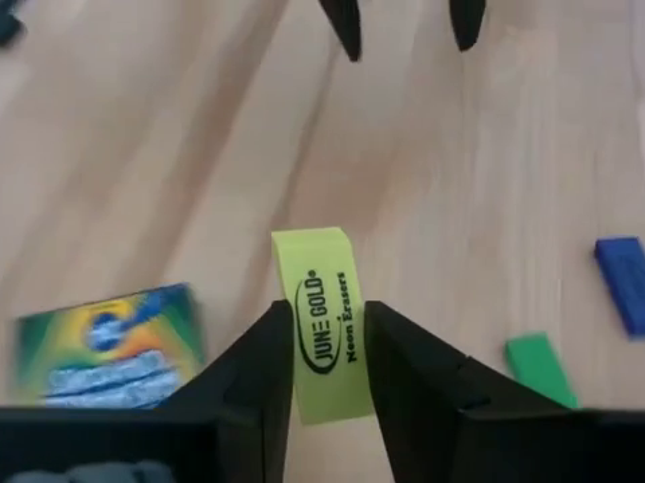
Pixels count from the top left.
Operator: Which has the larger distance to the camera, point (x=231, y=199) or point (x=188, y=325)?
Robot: Point (x=231, y=199).
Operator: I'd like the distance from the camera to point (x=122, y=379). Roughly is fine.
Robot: 16 centimeters.
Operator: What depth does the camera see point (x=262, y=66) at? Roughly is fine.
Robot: 28 centimeters.
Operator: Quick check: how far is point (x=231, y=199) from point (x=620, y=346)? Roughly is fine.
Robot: 20 centimeters.
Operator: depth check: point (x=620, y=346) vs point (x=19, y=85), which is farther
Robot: Point (x=19, y=85).
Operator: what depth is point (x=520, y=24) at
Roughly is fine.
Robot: 31 centimeters.
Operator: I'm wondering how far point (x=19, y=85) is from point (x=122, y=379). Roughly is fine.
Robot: 21 centimeters.
